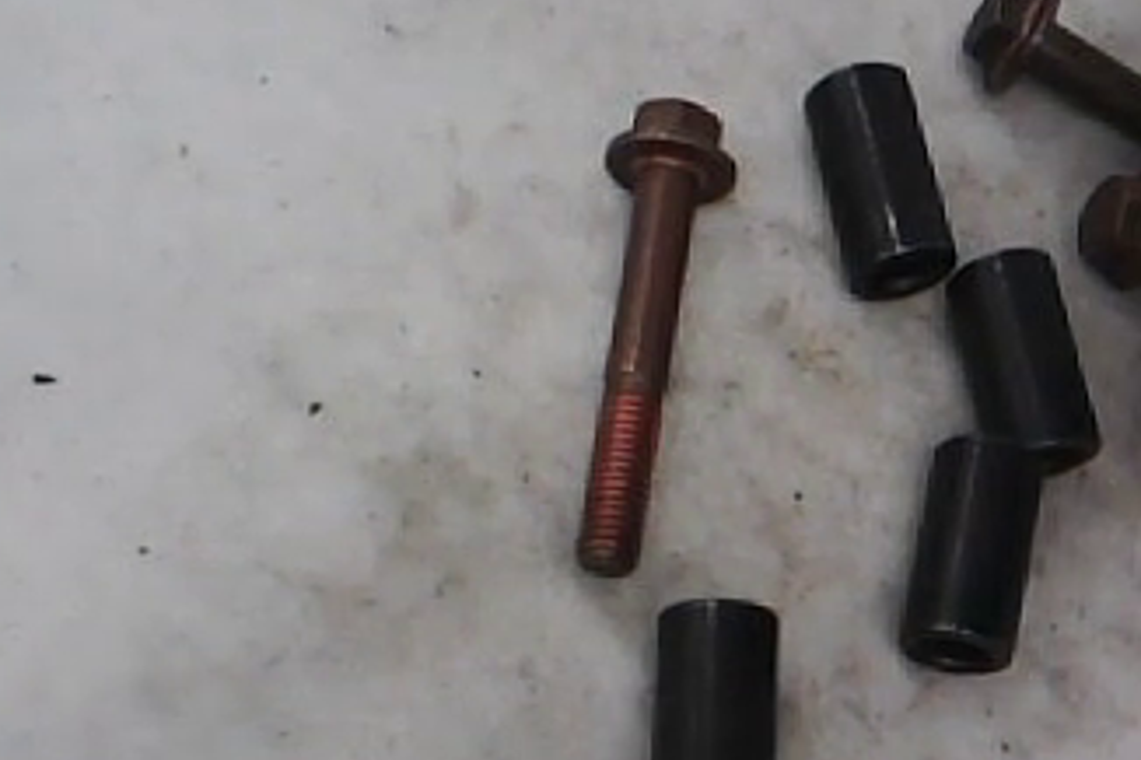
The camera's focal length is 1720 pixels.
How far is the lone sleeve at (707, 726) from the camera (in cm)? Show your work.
Real size ~ 1.7 cm
Edges: (654, 725), (776, 728)
Size in the image = sqrt((776 - 654)**2 + (728 - 725)**2) = 122 px
Depth = focal length * real size / size in the image = 1720 * 1.7 / 122 = 24.0 cm
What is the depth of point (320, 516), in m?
0.245
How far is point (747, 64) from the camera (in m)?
0.289
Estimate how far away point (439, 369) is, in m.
0.257
